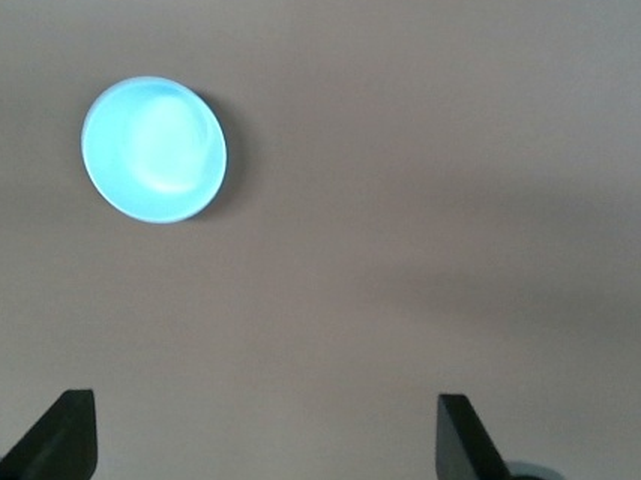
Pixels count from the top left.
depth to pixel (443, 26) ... 0.47 m
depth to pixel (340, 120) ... 0.50 m
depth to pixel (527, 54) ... 0.47 m
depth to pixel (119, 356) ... 0.58 m
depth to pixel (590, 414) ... 0.58 m
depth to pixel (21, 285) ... 0.56 m
